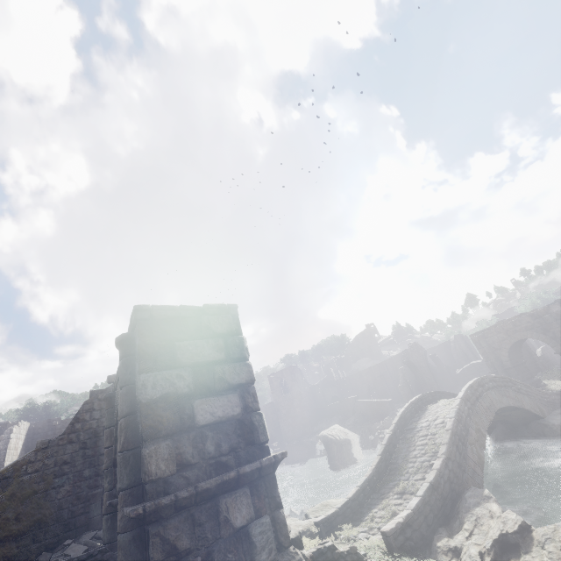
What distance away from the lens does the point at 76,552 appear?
999 cm

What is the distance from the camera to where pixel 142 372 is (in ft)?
19.1

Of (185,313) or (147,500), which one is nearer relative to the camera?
(147,500)

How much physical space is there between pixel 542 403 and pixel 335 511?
1471cm

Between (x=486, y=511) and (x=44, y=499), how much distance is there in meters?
16.9

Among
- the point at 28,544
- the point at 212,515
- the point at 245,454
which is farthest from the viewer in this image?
the point at 28,544

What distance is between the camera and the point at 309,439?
43.5 meters

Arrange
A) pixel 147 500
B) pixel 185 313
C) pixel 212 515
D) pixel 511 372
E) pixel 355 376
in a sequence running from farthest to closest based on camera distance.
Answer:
pixel 355 376 > pixel 511 372 > pixel 185 313 > pixel 212 515 > pixel 147 500

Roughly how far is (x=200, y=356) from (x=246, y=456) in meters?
2.34

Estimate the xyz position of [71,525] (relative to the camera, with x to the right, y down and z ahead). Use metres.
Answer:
(-8.82, 10.33, 11.83)

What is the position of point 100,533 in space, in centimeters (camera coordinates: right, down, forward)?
(-705, 990, 1098)

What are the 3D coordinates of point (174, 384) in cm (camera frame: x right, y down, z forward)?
(-222, 219, 591)

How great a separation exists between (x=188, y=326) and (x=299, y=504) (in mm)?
20183

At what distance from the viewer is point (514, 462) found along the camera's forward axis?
1633 centimetres

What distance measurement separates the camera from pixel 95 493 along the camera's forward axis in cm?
1250

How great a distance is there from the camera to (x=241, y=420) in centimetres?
628

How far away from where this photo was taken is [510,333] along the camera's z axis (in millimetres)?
25688

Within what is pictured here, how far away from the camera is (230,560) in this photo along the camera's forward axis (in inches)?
194

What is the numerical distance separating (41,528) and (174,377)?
484 inches

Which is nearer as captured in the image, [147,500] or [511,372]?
[147,500]

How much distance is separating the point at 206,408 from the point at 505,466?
2001 cm

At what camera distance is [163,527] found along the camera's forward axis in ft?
15.5

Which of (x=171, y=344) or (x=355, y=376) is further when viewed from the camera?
(x=355, y=376)
